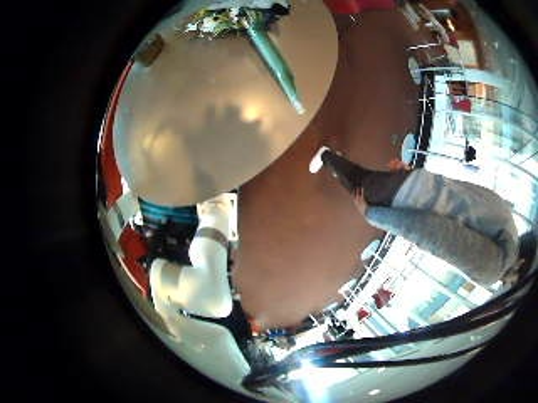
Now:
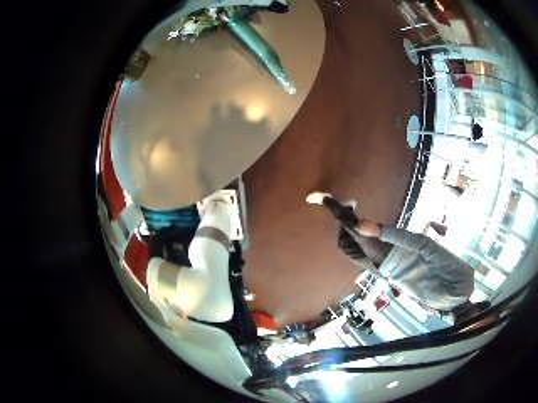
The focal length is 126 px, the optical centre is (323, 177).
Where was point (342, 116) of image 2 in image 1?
[341, 129]
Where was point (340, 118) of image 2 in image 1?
[339, 131]
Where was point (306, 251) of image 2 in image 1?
[293, 257]
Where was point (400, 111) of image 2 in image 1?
[398, 129]
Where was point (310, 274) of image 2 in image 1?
[295, 281]
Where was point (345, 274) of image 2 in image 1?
[330, 283]
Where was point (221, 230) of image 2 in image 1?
[221, 232]
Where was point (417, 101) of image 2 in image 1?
[415, 121]
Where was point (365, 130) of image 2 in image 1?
[362, 144]
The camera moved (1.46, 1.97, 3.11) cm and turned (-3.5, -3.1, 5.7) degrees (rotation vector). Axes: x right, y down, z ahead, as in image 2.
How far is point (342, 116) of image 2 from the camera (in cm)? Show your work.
Same point in image 1: (341, 129)
Lens distortion: small
With the camera's turn undone = (341, 129) rotated by (3.5, 3.1, -5.7) degrees = (343, 118)
Disparity in y = 118 - 116 = 2 px, too small to triangulate
Depth ~ 122.5 cm
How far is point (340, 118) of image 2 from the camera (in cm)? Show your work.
Same point in image 1: (339, 131)
Lens distortion: small
With the camera's turn undone = (339, 131) rotated by (3.5, 3.1, -5.7) degrees = (341, 120)
Disparity in y = 120 - 118 = 2 px, too small to triangulate
Depth ~ 122.3 cm
